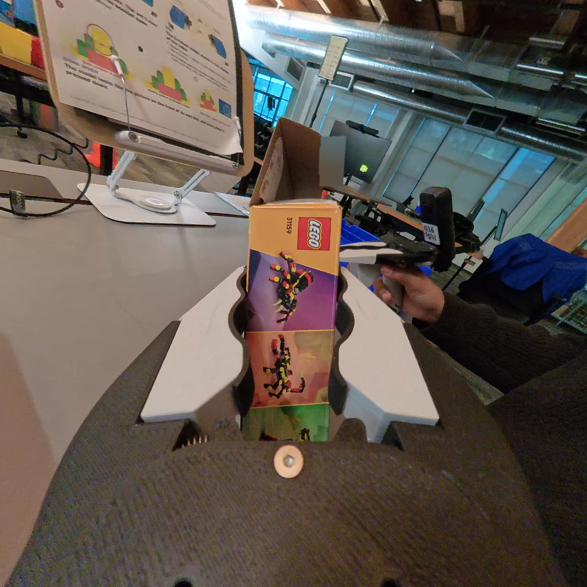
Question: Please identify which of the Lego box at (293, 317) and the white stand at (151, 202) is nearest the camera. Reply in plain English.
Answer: I'd say the Lego box.

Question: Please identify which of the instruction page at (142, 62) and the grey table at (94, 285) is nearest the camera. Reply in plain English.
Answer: I'd say the grey table.

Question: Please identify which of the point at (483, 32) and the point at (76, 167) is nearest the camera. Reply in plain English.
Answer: I'd say the point at (76, 167).

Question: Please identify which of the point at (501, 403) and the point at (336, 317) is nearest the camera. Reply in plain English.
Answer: I'd say the point at (336, 317).

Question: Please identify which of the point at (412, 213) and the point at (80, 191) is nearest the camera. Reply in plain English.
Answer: I'd say the point at (80, 191).

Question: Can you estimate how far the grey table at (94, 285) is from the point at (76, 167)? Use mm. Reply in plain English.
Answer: About 2936 millimeters.

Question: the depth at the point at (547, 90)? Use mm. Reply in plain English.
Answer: About 3362 millimeters.

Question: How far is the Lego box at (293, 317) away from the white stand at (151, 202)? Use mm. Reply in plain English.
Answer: Around 529 millimeters, point to point.

